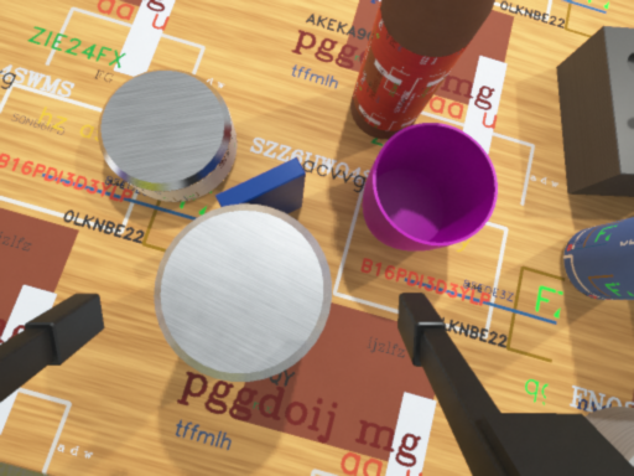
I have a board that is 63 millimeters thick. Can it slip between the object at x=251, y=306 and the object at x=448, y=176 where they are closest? No
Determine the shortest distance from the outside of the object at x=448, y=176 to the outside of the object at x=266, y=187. Approximately 38 millimeters
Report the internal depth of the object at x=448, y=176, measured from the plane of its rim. Approximately 60 millimeters
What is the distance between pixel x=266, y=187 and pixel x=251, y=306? Approximately 71 millimeters
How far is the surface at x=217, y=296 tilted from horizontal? Approximately 0 deg
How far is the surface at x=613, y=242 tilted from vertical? Approximately 0 deg
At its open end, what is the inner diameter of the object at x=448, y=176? Approximately 70 millimeters
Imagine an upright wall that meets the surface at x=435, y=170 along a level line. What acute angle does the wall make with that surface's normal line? Approximately 81 deg
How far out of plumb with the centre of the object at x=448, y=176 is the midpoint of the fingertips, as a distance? Approximately 118 millimeters
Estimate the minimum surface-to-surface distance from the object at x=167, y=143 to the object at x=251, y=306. Approximately 44 millimeters
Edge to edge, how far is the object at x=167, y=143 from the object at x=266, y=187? Approximately 28 millimeters
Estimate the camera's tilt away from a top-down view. Approximately 10 deg
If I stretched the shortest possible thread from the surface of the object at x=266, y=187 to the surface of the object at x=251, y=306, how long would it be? Approximately 6 millimeters
